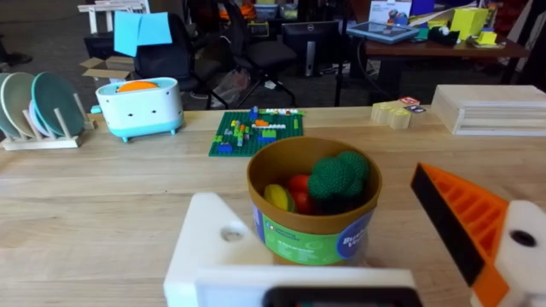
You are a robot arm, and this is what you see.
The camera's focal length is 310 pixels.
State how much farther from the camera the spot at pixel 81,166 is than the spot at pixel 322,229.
0.238 meters
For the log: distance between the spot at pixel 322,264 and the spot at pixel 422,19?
1.606 meters
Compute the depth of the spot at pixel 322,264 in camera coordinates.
0.314 meters
